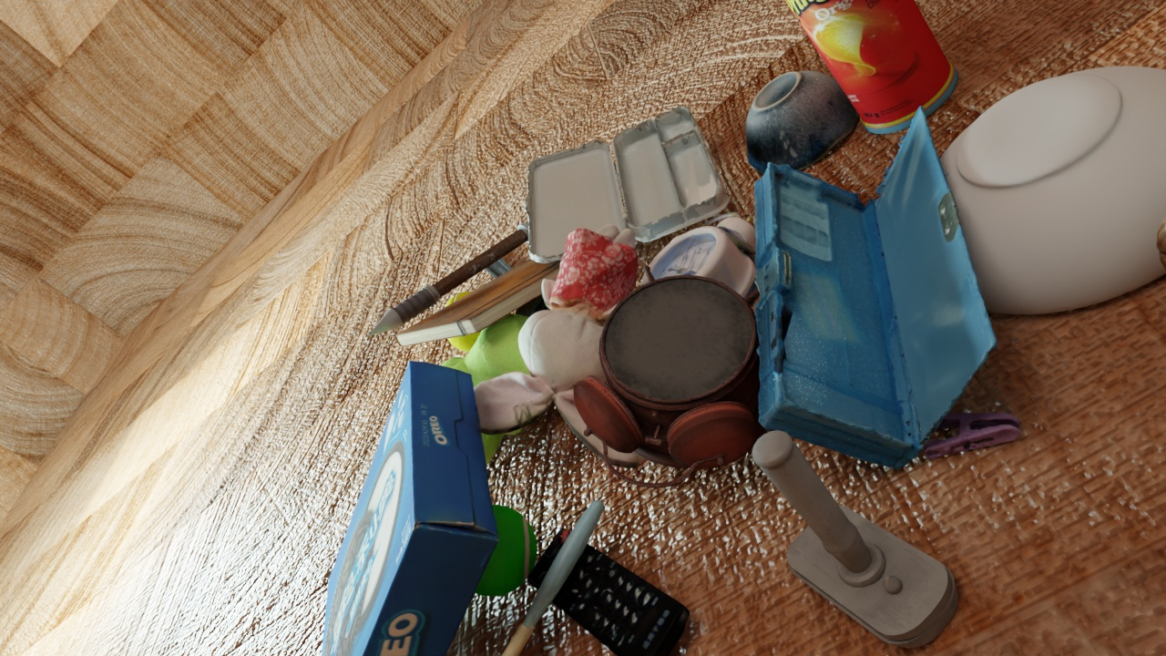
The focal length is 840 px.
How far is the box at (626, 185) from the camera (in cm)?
80.8
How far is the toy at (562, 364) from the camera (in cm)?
65.4
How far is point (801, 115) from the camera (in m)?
0.719
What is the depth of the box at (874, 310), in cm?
50.2
